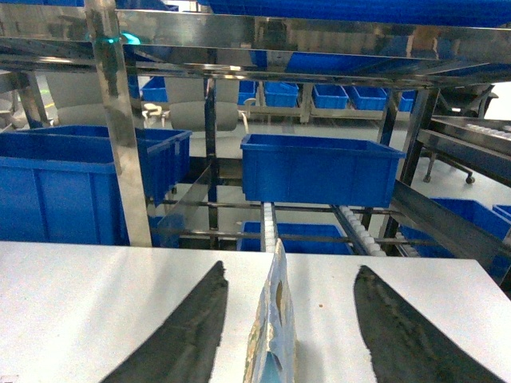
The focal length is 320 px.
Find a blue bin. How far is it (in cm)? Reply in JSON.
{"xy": [286, 167], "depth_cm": 91.8}
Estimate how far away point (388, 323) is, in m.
0.077
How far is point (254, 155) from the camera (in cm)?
90.3
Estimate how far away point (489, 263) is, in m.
0.642
